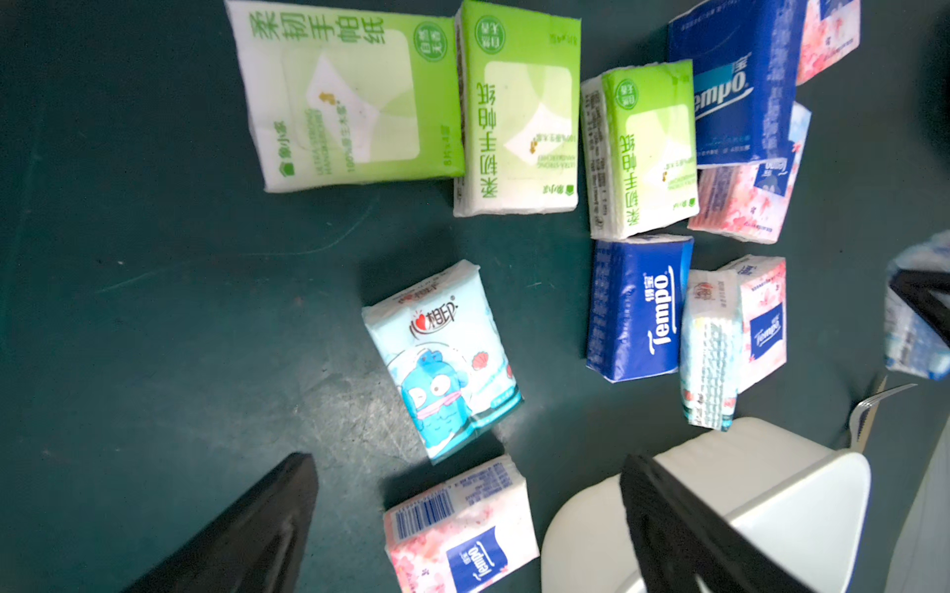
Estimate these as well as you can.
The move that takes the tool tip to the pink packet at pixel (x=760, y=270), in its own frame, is 17.8 centimeters to the right, 0.5 centimeters up and 12.5 centimeters forward.
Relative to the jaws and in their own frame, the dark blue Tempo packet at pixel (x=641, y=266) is 8.7 centimeters to the right, 2.1 centimeters up and 9.4 centimeters forward.
